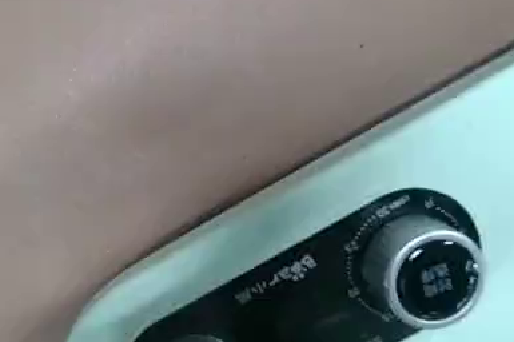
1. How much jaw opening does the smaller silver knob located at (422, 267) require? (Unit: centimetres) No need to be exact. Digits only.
4
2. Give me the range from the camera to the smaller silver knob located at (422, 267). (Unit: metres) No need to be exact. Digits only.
0.16
